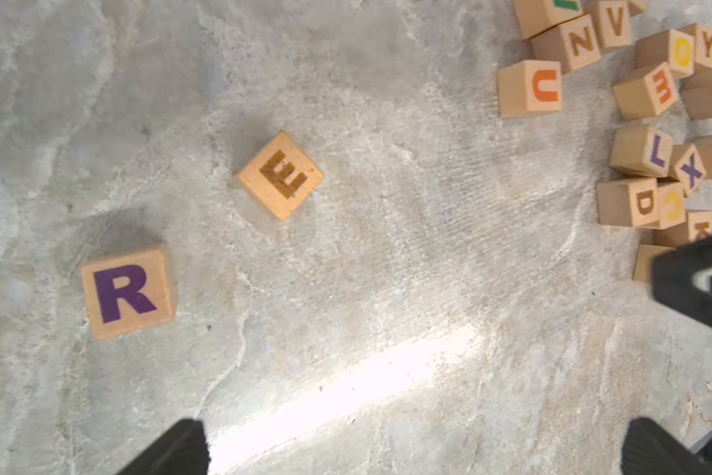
Query: For the block at (281, 175), what's the left/right correction for the gripper? Report lengths in mm. Digits only. Count right as positive.
Result: -64
Query: What distance along the pointing axis separates the jaws from the block at (281, 175)? Report lengths in mm. Digits only.
Result: 124
